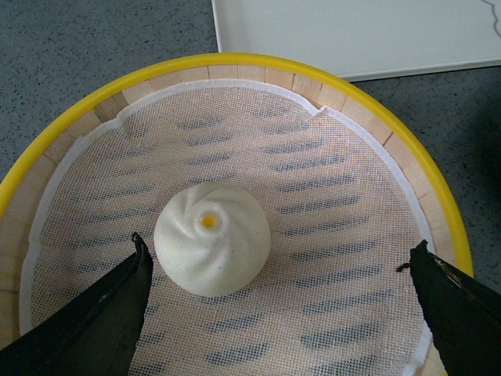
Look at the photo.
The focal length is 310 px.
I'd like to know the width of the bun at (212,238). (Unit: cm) 5.3 cm
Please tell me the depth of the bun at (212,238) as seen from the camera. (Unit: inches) 5.2 in
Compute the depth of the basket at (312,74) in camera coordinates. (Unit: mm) 173 mm
